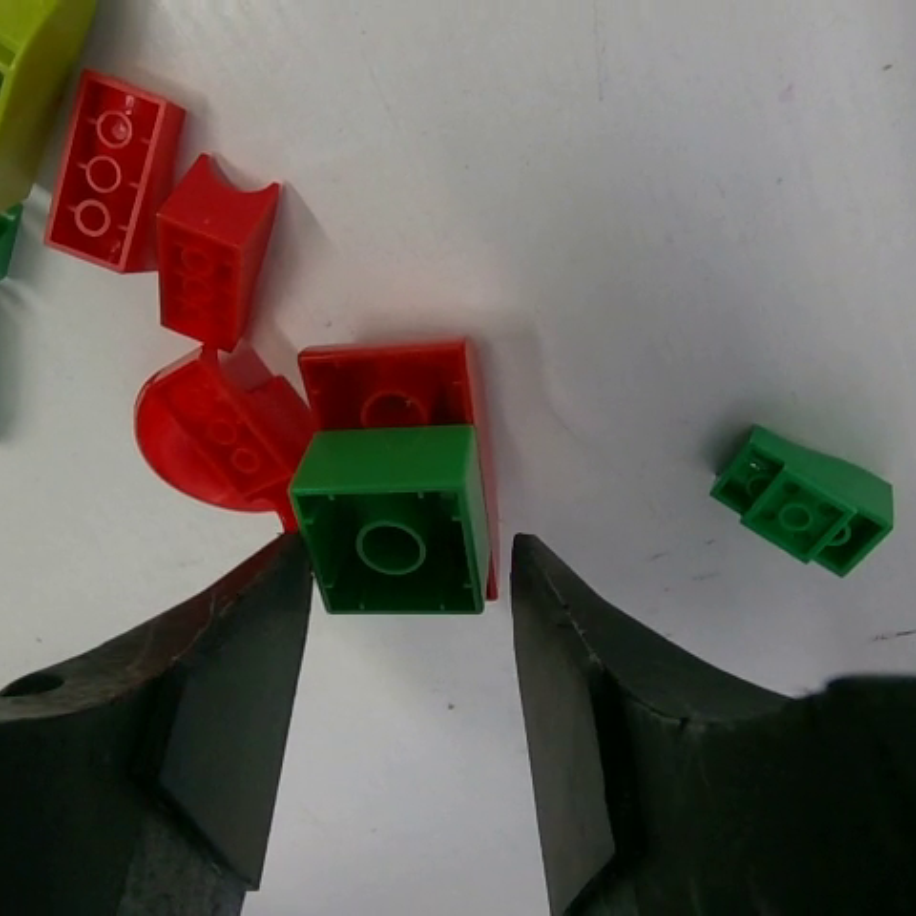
<question>From the camera's view, which side of the red lego at (121,153) should you push, left or right, to slide it toward the green lego at (388,500)?</question>
<answer>Left</answer>
<question>Facing the same way as the lens, would the red lego at (121,153) be off to your left or right?</question>
<answer>Left</answer>
<question>If a printer prints this photo starting from its top edge, which of the red lego at (121,153) or the green lego at (388,500) gets printed first?</question>
<answer>The red lego</answer>
